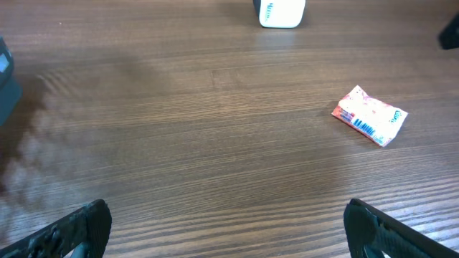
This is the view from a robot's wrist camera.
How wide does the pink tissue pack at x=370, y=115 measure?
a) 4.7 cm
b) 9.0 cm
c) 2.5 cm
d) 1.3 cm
a) 4.7 cm
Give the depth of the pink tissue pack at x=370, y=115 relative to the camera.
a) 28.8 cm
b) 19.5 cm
a) 28.8 cm
